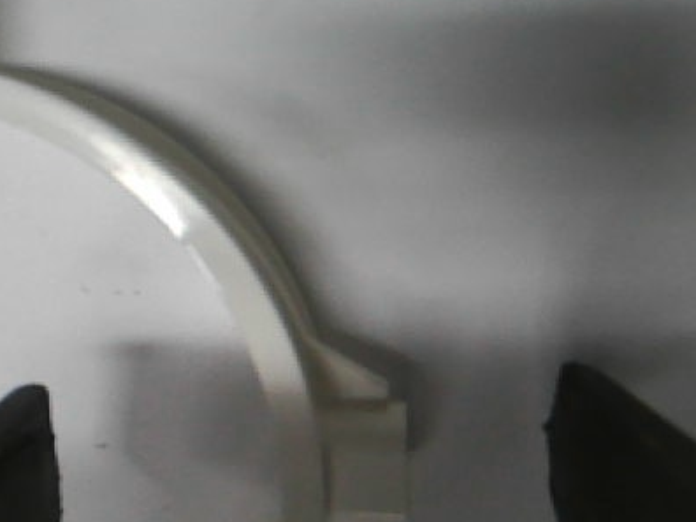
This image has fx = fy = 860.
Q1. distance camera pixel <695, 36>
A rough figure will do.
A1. It's 0.13 meters away.

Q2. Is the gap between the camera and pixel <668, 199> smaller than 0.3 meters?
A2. Yes

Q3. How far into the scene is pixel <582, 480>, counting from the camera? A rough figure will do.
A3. I'd say 0.11 meters.

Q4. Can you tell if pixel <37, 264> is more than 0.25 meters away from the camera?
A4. No

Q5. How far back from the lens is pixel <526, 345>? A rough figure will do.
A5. It's about 0.14 meters away.

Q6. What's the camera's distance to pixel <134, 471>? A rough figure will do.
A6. 0.14 meters.

